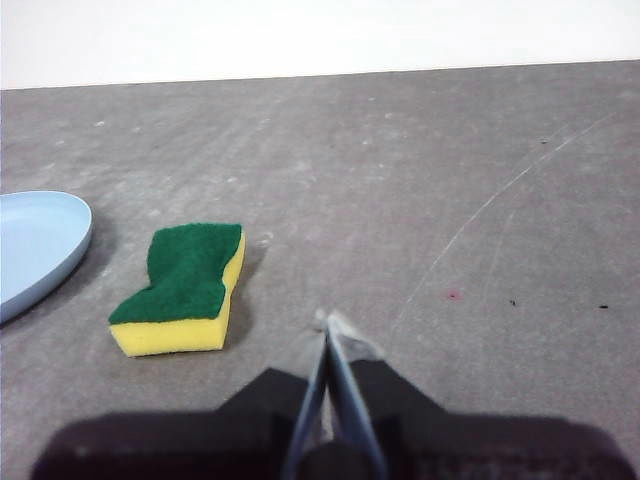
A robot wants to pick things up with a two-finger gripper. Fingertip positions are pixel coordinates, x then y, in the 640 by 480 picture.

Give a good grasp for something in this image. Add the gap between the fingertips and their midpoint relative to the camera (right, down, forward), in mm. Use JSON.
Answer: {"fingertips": [[138, 283], [253, 277]], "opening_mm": 87, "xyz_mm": [-97, 31, 330]}

